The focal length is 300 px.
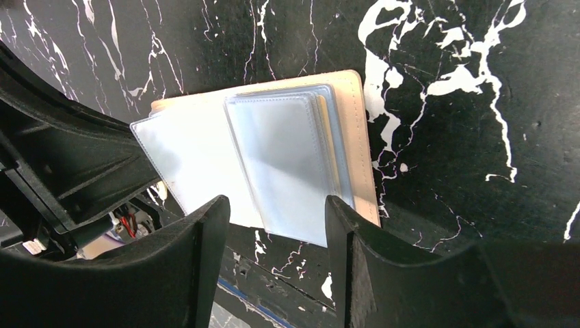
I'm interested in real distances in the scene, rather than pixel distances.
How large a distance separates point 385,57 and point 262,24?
0.207 feet

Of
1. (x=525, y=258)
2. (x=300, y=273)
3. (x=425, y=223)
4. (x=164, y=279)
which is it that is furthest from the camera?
(x=300, y=273)

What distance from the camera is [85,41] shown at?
0.239 meters

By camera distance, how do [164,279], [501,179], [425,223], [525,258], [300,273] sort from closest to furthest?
[525,258] → [164,279] → [501,179] → [425,223] → [300,273]

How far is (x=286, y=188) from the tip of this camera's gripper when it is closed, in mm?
28

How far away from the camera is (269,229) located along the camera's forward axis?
0.204 m

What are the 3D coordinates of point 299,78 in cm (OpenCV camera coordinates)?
(0.4, -4.4, 14.8)

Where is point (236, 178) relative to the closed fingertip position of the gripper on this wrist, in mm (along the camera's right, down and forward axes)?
(-27, -10, 45)

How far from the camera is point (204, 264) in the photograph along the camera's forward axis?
0.337 feet

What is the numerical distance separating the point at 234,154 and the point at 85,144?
0.279ft

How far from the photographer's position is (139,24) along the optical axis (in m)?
0.194

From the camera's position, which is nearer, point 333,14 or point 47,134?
point 333,14

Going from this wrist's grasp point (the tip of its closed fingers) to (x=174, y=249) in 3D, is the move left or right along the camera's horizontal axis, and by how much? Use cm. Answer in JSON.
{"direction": "left", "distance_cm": 2.4}

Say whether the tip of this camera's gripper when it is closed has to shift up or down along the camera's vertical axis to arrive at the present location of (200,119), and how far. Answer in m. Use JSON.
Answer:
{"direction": "up", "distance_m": 0.046}

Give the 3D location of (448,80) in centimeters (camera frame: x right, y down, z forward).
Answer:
(6.2, -3.4, 11.5)

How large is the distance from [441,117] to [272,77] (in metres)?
0.085

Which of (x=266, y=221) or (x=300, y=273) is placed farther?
(x=300, y=273)

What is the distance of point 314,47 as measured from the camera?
0.138 meters

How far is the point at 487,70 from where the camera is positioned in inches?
4.21

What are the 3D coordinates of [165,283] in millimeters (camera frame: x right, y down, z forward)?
(-30, 28, 71)

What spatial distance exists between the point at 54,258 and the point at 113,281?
345 mm

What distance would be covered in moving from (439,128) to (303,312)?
0.208 meters

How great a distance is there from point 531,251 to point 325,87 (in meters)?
0.115

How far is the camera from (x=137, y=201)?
351 mm

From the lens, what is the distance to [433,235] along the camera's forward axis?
0.500ft

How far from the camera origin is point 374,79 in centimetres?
13.0

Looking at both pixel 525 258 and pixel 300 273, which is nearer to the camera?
pixel 525 258
